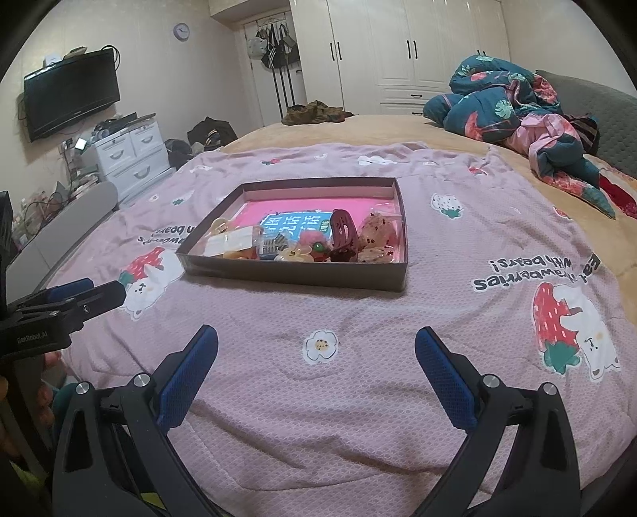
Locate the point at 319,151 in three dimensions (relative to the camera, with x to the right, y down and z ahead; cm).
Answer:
(1.0, -31.8, 66.1)

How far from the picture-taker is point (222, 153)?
2.808ft

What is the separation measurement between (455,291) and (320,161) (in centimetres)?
48.3

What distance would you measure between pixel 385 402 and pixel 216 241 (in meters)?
0.285

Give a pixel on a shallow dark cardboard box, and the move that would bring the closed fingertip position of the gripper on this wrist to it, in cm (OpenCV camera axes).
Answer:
[294,274], offset (-2.5, -2.2, 14.3)

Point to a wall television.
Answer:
(71, 95)

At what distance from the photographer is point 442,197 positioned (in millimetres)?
382

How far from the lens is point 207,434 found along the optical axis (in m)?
0.153

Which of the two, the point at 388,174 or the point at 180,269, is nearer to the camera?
the point at 180,269

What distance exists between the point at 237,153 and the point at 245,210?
0.452 m

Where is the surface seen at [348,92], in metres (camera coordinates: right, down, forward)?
(0.350, -1.822, 2.167)

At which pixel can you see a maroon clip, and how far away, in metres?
(344, 230), 0.313 metres

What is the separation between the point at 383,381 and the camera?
17.1 centimetres

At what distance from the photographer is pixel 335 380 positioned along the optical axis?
0.183m

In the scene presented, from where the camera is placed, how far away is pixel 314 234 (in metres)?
0.302

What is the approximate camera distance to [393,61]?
5.920 feet

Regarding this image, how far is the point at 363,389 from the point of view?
6.70 inches

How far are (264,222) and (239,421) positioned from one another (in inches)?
12.53

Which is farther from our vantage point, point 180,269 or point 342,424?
point 180,269

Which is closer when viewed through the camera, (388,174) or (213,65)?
(388,174)
